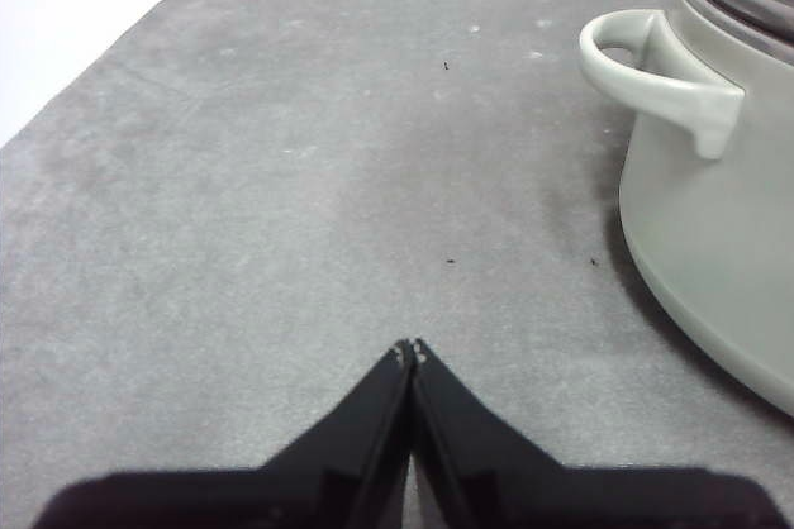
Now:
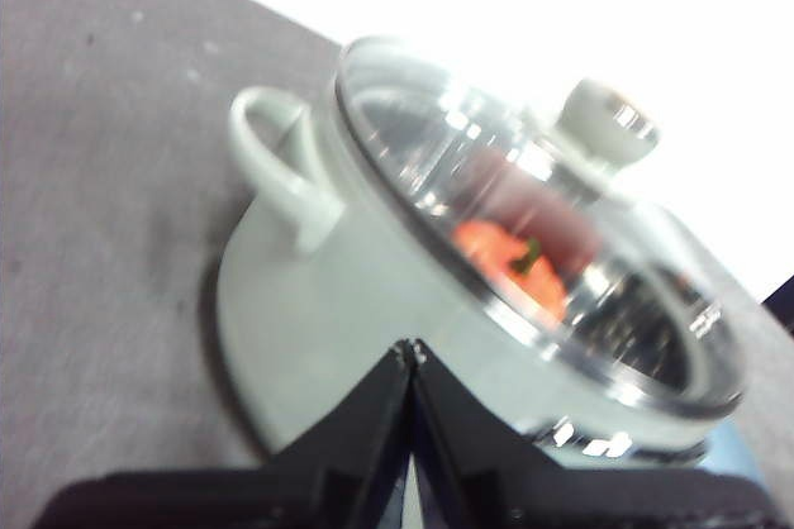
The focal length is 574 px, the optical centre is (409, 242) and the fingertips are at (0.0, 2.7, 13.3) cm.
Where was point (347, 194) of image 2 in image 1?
[741, 76]
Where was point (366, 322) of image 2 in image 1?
out of view
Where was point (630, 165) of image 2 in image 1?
out of view
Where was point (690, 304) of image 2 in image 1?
out of view
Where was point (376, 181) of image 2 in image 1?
[775, 44]
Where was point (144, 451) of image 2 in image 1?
[607, 398]
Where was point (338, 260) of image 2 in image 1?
[759, 147]
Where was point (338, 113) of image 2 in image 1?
out of view
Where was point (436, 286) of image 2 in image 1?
out of view
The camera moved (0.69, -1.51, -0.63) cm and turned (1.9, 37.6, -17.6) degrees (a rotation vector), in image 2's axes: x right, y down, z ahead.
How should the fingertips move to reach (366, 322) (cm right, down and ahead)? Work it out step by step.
In image 1: out of view, so can't triangulate
Depth ~ 20.6 cm
Right of the camera = (x - centre x) * depth / focal length = (366 - 409) * 20.6 / 574 = -1.5 cm
Down from the camera = (y - centre y) * depth / focal length = (322 - 242) * 20.6 / 574 = 2.9 cm
From the fingertips = (right, down, depth) - fingertips = (-1.5, 2.9, 20.6) - (0.0, 2.7, 13.3) = (-1.5, 0.2, 7.3) cm
If I closed now, would that point be between the fingertips? no
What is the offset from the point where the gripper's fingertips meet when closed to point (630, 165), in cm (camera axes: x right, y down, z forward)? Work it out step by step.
In image 1: out of view, so can't triangulate
Depth ~ 25.3 cm
Right of the camera = (x - centre x) * depth / focal length = (630 - 409) * 25.3 / 574 = 9.7 cm
Down from the camera = (y - centre y) * depth / focal length = (165 - 242) * 25.3 / 574 = -3.4 cm
From the fingertips = (right, down, depth) - fingertips = (9.7, -3.4, 25.3) - (0.0, 2.7, 13.3) = (9.7, -6.1, 12.0) cm
If I closed now, would that point be between the fingertips? no
